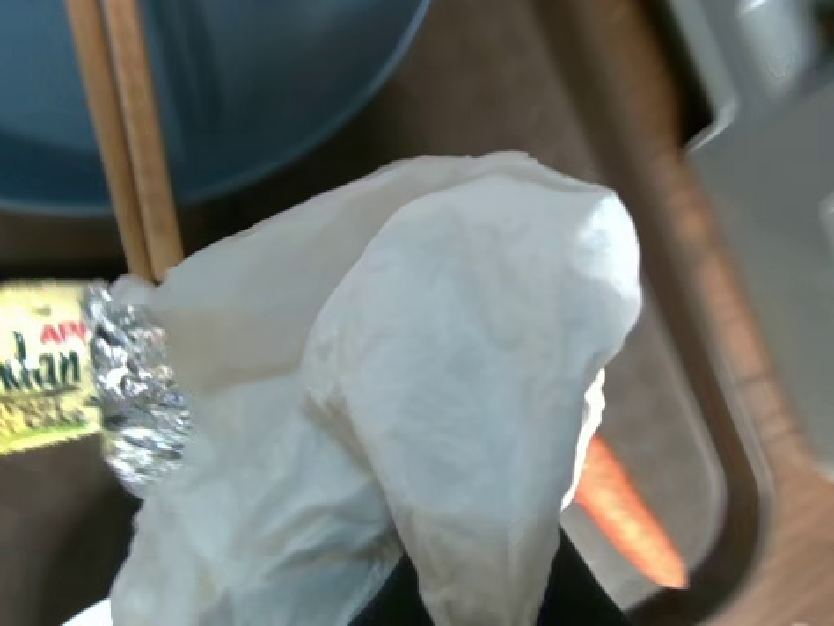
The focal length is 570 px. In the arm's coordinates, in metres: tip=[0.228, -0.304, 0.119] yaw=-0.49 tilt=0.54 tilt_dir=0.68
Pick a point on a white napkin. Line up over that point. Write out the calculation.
White napkin: at (423, 370)
Going straight down, the gripper lands at: (406, 411)
Error right in the picture ≈ -0.010 m (measured in the arm's xy plane; from this camera angle, the point appears right of the landing spot)
Error up in the picture ≈ 0.023 m
Picture right, in the arm's axes = (cos(yaw), sin(yaw)) = (cos(-0.49), sin(-0.49)) = (0.882, -0.471)
Picture up, in the arm's axes = (-sin(yaw), cos(yaw)) = (0.471, 0.882)
Move = error right × picture right + error up × picture up = -0.010 × (0.882, -0.471) + 0.023 × (0.471, 0.882) = (0.002, 0.025) m
Goal = tip + move = (0.228, -0.304) + (0.002, 0.025) = (0.230, -0.279) m
Distance to move = √(0.002² + 0.025²) = 0.025 m
Lined up before moving (within 0.02 m)? 0.025 ≥ 0.02, so no
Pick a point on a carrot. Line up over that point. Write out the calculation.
Carrot: at (607, 496)
Going straight down, the gripper lands at: (406, 411)
Error right in the picture ≈ 0.070 m
Error up in the picture ≈ -0.029 m
Picture right, in the arm's axes = (cos(yaw), sin(yaw)) = (cos(-0.49), sin(-0.49)) = (0.882, -0.471)
Picture up, in the arm's axes = (-sin(yaw), cos(yaw)) = (0.471, 0.882)
Move = error right × picture right + error up × picture up = 0.070 × (0.882, -0.471) + (-0.029) × (0.471, 0.882) = (0.048, -0.059) m
Goal = tip + move = (0.228, -0.304) + (0.048, -0.059) = (0.276, -0.363) m
Distance to move = √(0.048² + (-0.059)²) = 0.076 m
Lined up before moving (within 0.02 m)? 0.076 ≥ 0.02, so no
